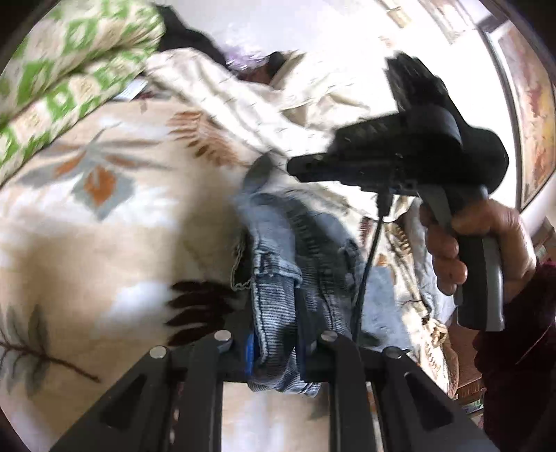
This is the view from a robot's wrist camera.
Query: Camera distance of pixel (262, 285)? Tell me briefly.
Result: It's roughly 11.4 centimeters from the lens.
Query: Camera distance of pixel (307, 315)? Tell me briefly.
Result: It's roughly 9.5 centimeters from the lens.
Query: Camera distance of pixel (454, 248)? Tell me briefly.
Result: It's roughly 10.5 centimeters from the lens.
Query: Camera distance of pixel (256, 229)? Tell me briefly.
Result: It's roughly 13.9 centimeters from the lens.
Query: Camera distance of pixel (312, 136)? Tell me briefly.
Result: It's roughly 46.7 centimeters from the lens.
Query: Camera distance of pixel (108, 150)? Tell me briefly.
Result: It's roughly 15.8 centimeters from the lens.
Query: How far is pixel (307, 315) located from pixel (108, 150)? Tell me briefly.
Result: Roughly 23.6 centimeters in a straight line.
